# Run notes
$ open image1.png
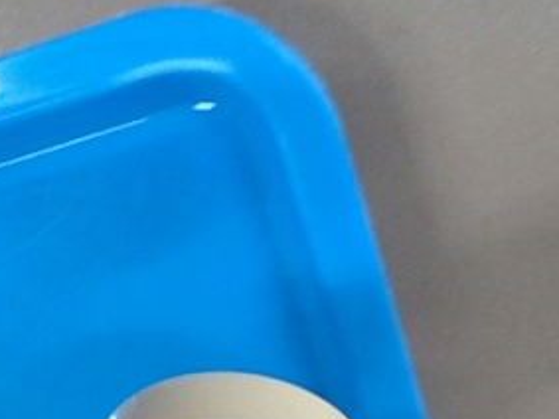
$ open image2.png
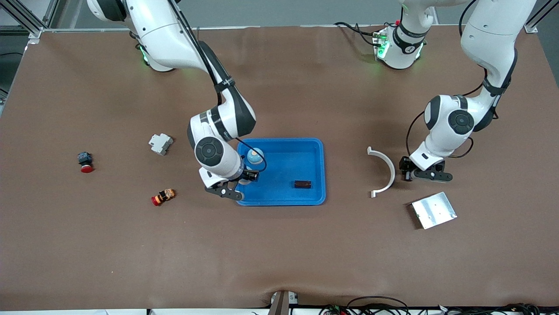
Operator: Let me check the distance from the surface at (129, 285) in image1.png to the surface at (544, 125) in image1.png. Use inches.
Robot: 4.6
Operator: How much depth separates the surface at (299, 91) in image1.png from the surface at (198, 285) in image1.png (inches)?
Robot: 1.7
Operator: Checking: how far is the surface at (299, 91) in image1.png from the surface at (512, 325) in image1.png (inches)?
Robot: 3.7
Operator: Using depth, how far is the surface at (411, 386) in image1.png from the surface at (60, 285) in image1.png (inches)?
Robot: 3.9
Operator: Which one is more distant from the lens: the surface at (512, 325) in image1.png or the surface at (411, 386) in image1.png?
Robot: surface at (512, 325) in image1.png
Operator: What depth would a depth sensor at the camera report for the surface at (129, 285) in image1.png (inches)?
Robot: 8.3
